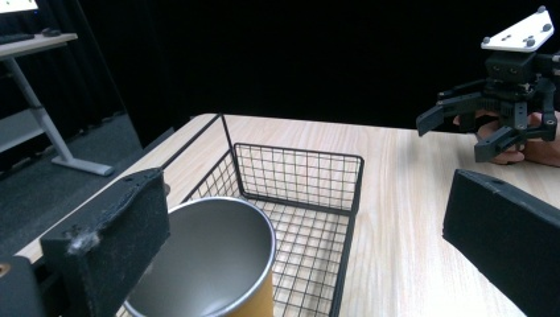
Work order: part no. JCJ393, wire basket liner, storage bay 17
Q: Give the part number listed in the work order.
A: JCJ393
Q: in the picture how much farther away the spot at pixel (69, 110) is than the spot at pixel (192, 202)
Answer in cm.
A: That's about 189.3 centimetres.
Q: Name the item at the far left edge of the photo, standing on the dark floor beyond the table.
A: a desk with a metal leg
Q: closer one? the cup at (213, 264) / the spot at pixel (111, 135)
A: The cup at (213, 264).
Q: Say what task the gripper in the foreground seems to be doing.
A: placing or picking up a cup at a wire basket
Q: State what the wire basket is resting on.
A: The wire basket is resting on a light wooden tabletop.
